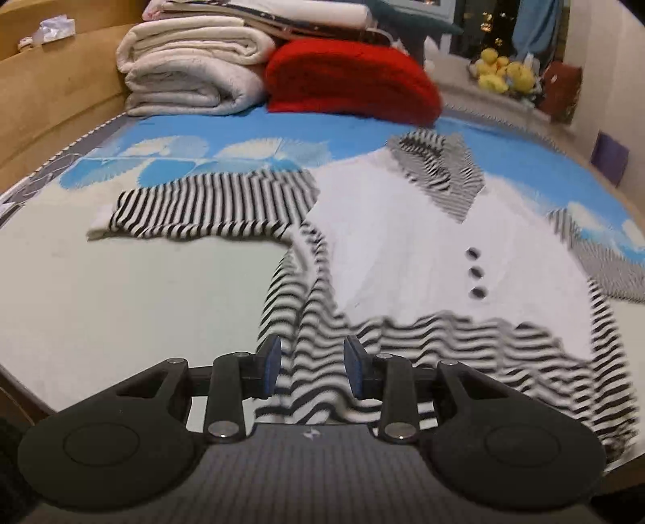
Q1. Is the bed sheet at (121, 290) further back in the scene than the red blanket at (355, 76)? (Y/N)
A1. N

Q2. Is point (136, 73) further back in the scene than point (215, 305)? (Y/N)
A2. Y

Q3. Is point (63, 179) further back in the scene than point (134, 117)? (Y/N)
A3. N

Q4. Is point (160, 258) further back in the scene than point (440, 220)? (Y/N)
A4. N

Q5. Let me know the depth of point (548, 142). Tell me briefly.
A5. The depth is 1127mm.

